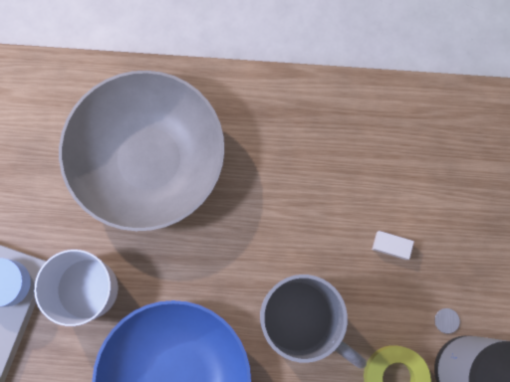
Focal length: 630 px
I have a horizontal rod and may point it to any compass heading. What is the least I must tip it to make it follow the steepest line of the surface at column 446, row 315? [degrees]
0 deg

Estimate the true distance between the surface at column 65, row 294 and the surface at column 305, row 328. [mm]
248 mm

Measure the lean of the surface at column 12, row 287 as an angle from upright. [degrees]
90 deg

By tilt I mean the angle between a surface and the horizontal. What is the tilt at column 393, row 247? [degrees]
1 deg

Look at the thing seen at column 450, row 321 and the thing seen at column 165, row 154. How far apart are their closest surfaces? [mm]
262 mm

